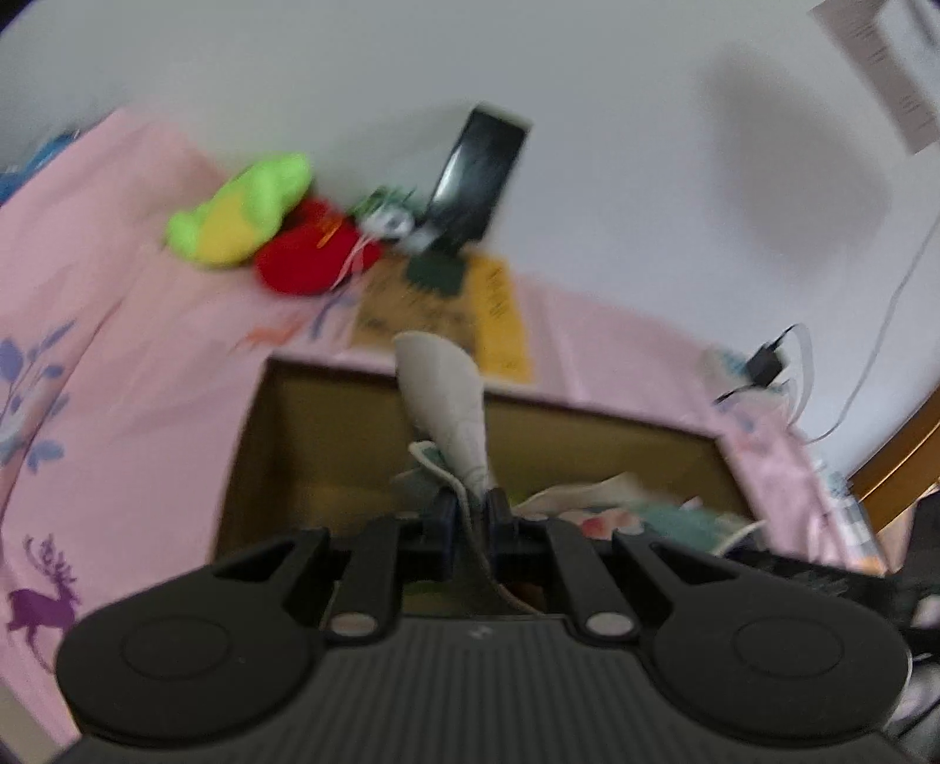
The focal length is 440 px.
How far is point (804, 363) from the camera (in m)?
0.76
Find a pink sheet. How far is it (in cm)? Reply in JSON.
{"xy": [153, 377], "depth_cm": 26.9}
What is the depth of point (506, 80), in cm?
41.2
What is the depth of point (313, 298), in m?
0.41
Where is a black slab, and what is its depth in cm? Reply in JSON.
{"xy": [476, 177], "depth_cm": 44.9}
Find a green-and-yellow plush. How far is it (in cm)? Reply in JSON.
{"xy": [241, 209], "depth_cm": 33.8}
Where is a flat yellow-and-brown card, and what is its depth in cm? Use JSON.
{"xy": [459, 312], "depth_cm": 46.1}
